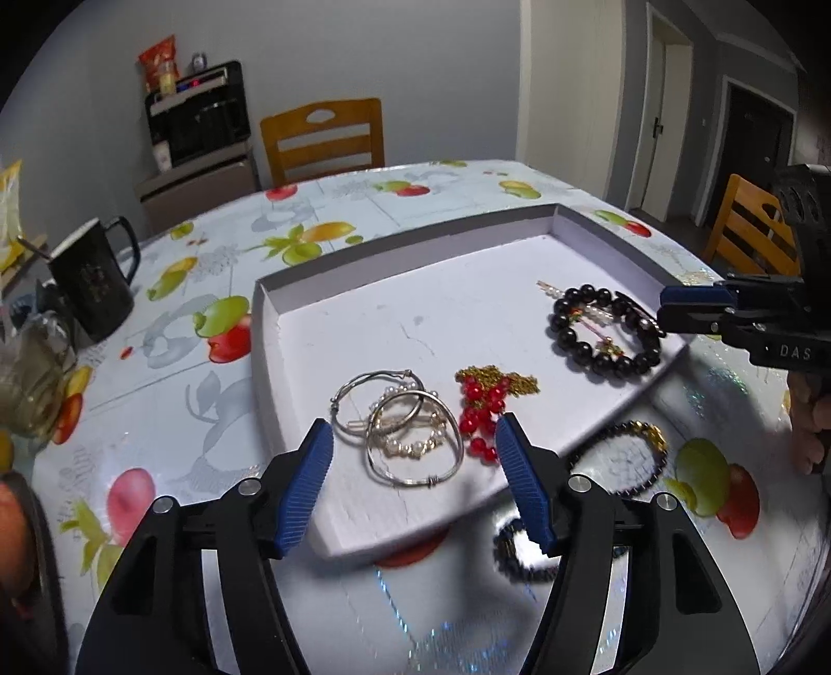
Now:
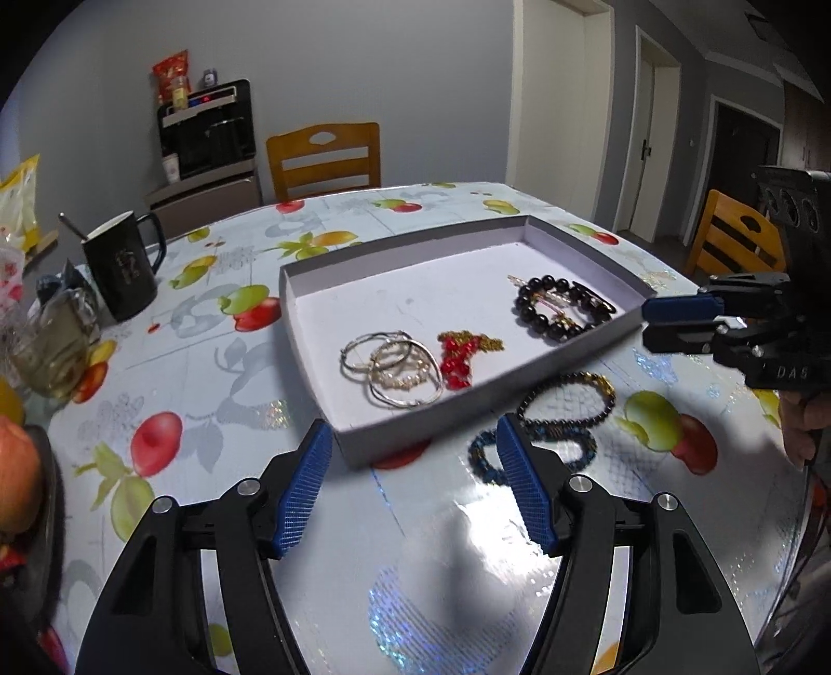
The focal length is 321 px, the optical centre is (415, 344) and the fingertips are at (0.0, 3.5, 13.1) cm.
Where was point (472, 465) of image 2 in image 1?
[498, 560]
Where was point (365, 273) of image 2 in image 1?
[362, 281]
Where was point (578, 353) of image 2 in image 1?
[628, 396]
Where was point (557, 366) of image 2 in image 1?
[604, 415]
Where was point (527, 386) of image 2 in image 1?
[570, 445]
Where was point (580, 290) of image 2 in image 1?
[624, 303]
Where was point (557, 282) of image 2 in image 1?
[598, 293]
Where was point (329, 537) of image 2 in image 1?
[323, 636]
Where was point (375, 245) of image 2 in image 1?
[374, 246]
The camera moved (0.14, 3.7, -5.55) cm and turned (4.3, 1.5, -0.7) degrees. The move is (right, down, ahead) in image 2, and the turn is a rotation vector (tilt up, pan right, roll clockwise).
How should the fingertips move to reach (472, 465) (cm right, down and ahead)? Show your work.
Match in image 1: (498, 560)
Lens distortion: too large to triangulate
Depth ≈ 16.1 cm
Right of the camera ≈ 3.0 cm
Down from the camera ≈ 6.5 cm
From the fingertips = (right, down, depth) − fingertips = (3.0, 6.5, 16.1) − (0.0, 3.5, 13.1) = (3.0, 3.0, 3.0) cm
Would closing now pinch that exact spot? no
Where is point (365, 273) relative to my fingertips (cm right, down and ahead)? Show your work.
Match in image 1: (362, 281)
Lens distortion: small
Without the rotation = (362, 281) rotated by (-4.3, -1.5, 0.7) degrees = (355, 305)
Shift in y = 305 − 273 = 32 px
Pixels from centre = 305 − 344 = -39 px
Depth = (focal length × move down − pixels from centre × move ahead) / shift = (321 × 3.7 − (-39) × (-5.55)) / 32 = (1187.7 − 216.45) / 32 = 971.25 / 32 = 30.4 cm
Right of the camera ≈ -4.9 cm
Down from the camera ≈ -6.8 cm
From the fingertips = (right, down, depth) − fingertips = (-4.9, -6.8, 30.4) − (0.0, 3.5, 13.1) = (-4.9, -10.3, 17.3) cm
Would closing now pinch that exact spot? no
